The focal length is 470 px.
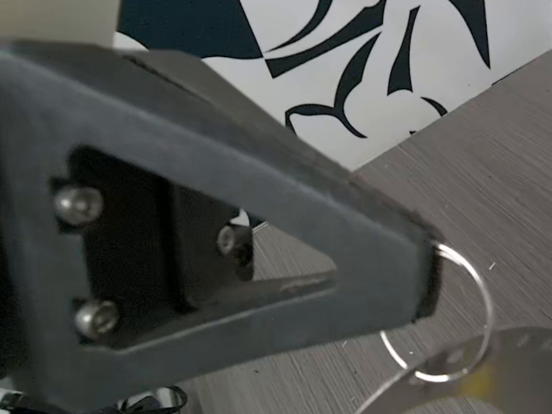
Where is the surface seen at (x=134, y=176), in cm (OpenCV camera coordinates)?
(-2.6, -0.5, 10.4)

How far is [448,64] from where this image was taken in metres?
0.68

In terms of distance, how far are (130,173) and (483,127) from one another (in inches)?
22.85

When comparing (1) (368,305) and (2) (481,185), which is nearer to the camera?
(1) (368,305)

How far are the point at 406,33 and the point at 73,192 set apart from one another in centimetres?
62.9

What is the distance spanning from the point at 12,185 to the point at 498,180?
51.6 centimetres

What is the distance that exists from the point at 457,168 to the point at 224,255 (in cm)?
49.7

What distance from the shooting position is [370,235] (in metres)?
0.08

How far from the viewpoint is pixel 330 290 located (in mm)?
82

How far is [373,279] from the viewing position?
0.255ft

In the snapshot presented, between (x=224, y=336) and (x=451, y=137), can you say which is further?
(x=451, y=137)

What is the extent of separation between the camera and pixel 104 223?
3.93 inches

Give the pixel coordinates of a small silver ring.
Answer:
(477, 287)

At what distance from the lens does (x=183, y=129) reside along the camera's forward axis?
0.279 feet

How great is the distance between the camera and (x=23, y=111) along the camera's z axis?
92 millimetres

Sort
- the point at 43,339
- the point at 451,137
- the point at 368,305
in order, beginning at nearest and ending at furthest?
the point at 368,305
the point at 43,339
the point at 451,137

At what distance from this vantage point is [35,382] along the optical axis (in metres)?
0.11

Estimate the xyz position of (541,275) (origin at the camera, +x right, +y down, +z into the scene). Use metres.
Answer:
(0.255, 0.062, 0.405)
